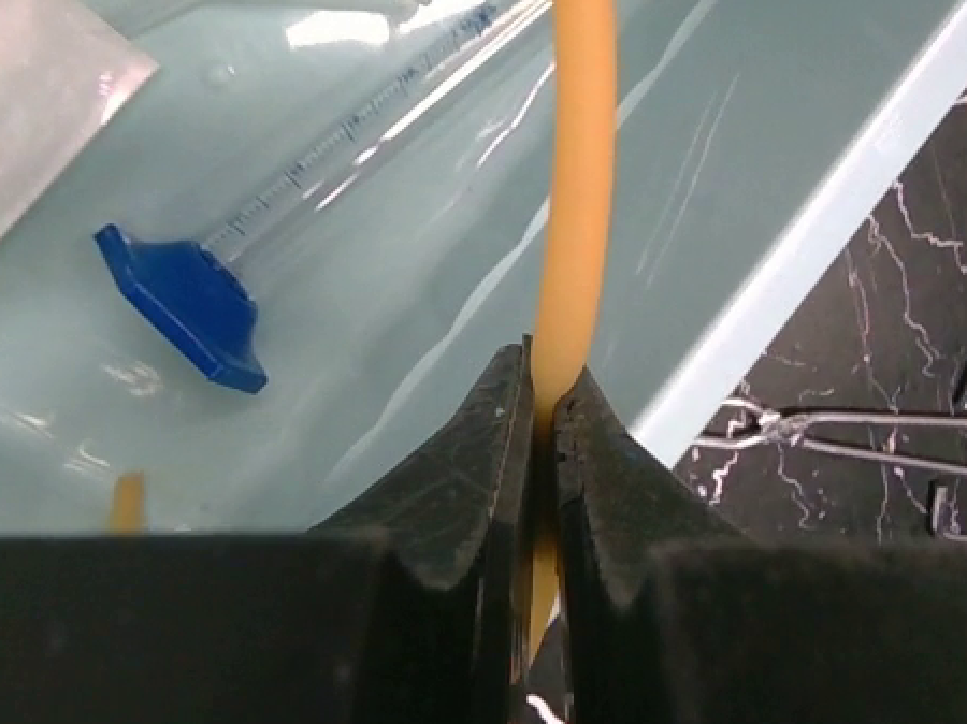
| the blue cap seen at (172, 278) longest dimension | 4.7 centimeters |
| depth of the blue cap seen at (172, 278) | 23.0 centimeters |
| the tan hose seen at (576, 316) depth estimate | 11.6 centimeters |
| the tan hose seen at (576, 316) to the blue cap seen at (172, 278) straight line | 15.0 centimeters |
